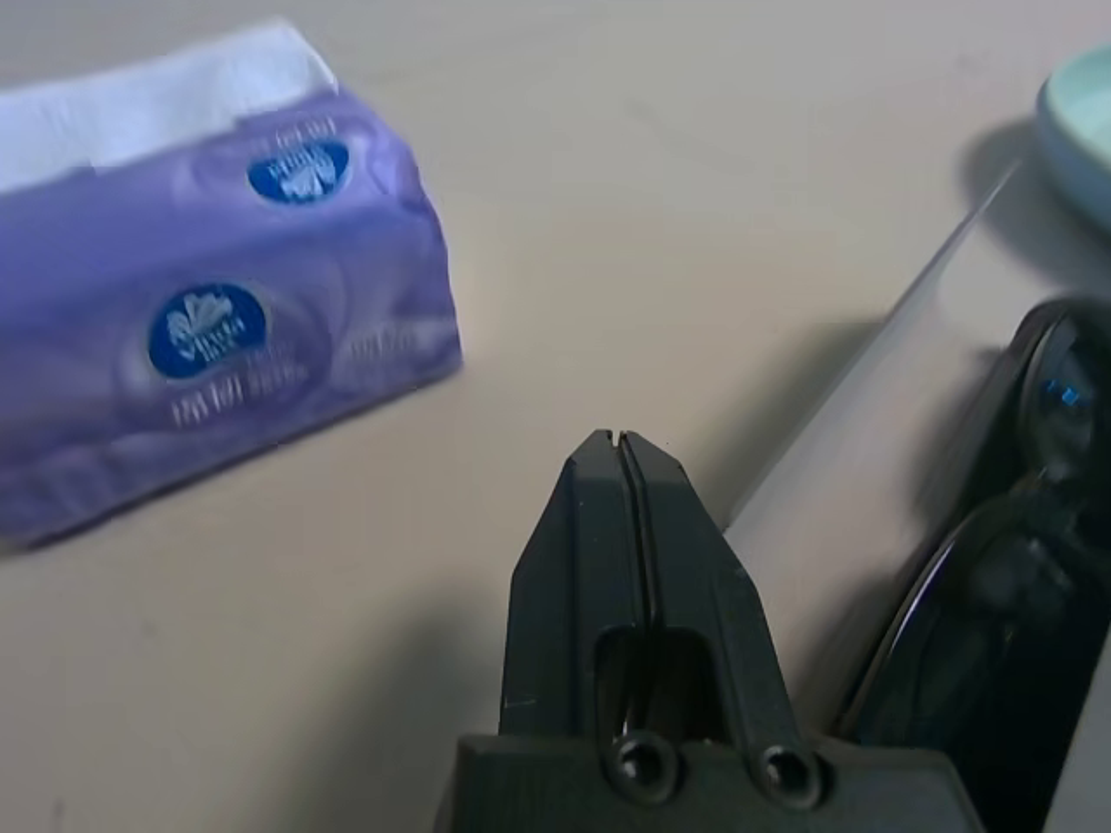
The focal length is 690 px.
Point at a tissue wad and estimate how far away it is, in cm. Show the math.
Position in the image: (233, 290)
Endpoints: (144, 160), (244, 454)
Size in pixels = √((244 - 144)² + (454 - 160)²) = 311 px
Real size ≈ 7.4 cm
Distance = focal length × real size / size in pixels = 690 × 7.4 / 311 = 16.4 cm
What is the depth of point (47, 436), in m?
0.147
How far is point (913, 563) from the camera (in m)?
0.161
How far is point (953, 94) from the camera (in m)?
0.327
